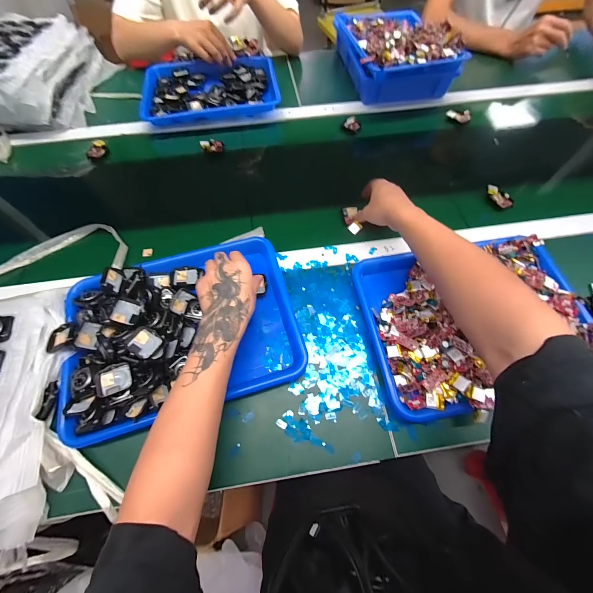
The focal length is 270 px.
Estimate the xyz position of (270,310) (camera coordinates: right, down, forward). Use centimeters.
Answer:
(-4.2, 2.4, 43.3)

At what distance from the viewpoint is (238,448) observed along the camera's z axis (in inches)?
13.92

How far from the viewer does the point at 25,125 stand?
592 mm

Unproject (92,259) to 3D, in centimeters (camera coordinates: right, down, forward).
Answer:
(-46.7, -8.4, 60.9)

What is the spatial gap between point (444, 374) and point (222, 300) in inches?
12.32

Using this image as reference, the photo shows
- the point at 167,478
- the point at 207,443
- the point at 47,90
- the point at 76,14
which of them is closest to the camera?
the point at 167,478

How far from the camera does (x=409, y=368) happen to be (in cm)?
37.6

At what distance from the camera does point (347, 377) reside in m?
0.388

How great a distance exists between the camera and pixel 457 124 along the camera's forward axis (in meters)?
0.639

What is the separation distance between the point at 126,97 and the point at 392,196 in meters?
0.800

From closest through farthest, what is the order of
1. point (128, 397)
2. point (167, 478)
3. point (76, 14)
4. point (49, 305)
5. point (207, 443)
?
point (167, 478) → point (207, 443) → point (128, 397) → point (49, 305) → point (76, 14)

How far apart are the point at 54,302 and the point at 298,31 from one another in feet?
2.904

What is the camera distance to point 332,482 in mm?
408

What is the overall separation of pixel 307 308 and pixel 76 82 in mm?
836

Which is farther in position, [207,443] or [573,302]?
[573,302]

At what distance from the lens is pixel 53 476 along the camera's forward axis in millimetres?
315

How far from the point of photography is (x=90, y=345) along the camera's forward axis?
379mm

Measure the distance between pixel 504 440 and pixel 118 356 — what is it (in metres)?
0.449

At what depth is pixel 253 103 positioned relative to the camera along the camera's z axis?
0.631 meters

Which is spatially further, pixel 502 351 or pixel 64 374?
pixel 64 374

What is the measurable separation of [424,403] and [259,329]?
0.256 meters

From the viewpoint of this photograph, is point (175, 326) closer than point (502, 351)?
No

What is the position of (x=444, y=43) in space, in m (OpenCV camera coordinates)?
(0.330, -0.563, 0.591)
